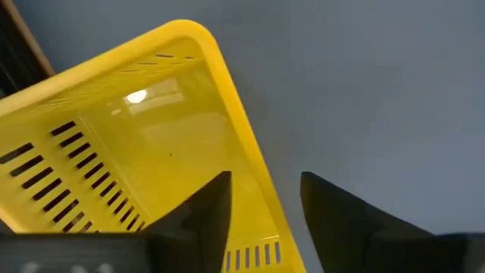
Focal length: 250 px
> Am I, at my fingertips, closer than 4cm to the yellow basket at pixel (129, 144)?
no
